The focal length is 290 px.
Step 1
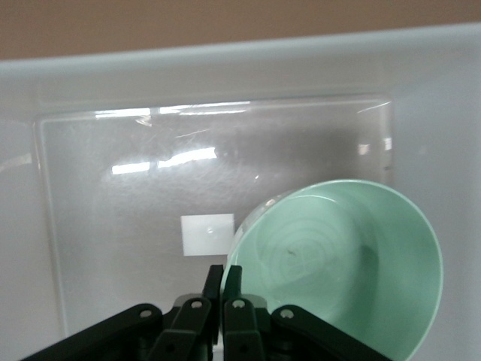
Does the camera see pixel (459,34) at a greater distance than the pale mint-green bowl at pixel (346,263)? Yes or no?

no

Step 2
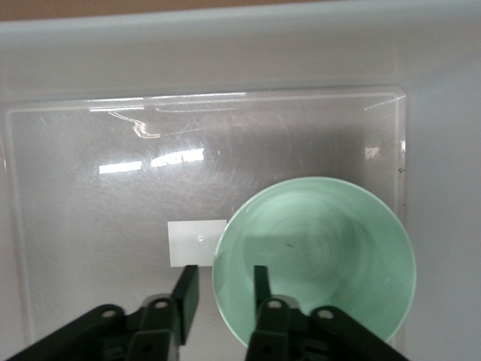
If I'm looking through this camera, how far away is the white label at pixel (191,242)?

It's about 22.1 centimetres away.

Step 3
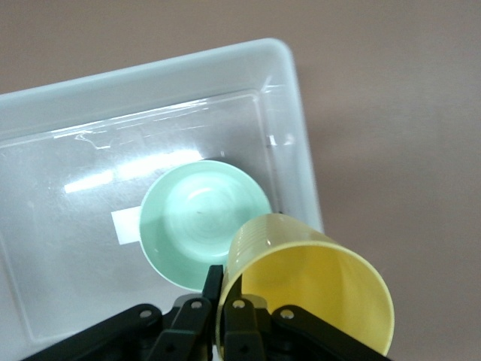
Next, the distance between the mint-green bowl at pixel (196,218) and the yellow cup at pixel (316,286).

It comes to 15.5 centimetres.

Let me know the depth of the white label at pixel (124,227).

About 30.3 centimetres from the camera.

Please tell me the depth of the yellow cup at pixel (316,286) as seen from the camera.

The camera is 18.5 centimetres from the yellow cup at pixel (316,286).

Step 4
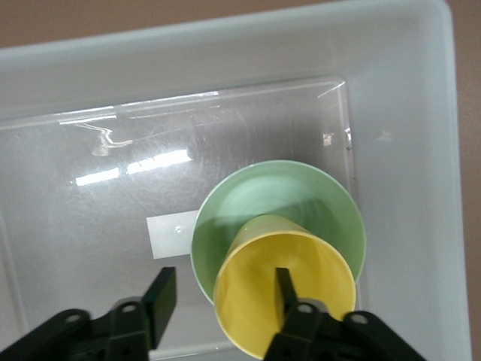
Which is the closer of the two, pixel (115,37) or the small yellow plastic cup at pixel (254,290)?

Closer: pixel (115,37)

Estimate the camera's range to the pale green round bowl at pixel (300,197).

Around 24.1 centimetres.

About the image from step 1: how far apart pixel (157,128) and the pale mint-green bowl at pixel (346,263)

The distance is about 17.9 centimetres.

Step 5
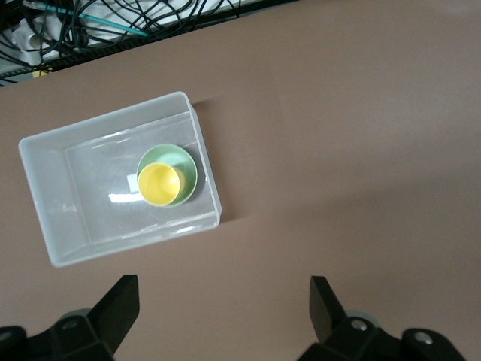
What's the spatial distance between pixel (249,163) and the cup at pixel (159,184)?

That's roughly 18.0 centimetres.

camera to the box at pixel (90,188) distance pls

The depth is 61.6 centimetres.

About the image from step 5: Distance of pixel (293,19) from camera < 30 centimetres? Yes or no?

no

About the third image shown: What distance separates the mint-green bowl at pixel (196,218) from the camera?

30.4 centimetres, roughly.

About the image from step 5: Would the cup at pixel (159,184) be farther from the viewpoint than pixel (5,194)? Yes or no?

no

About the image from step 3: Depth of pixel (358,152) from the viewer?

30.3 centimetres from the camera.

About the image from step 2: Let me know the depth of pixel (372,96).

20.5 centimetres.

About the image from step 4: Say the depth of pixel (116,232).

I'd estimate 24.0 centimetres.

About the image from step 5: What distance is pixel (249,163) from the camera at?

Maybe 58.9 centimetres.

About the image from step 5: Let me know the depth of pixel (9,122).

Pixel (9,122) sits about 62.3 centimetres away.

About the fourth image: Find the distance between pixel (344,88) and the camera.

23.3 centimetres.

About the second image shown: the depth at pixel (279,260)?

I'd estimate 22.0 centimetres.

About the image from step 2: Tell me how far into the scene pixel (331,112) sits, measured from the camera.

Roughly 20.7 centimetres.

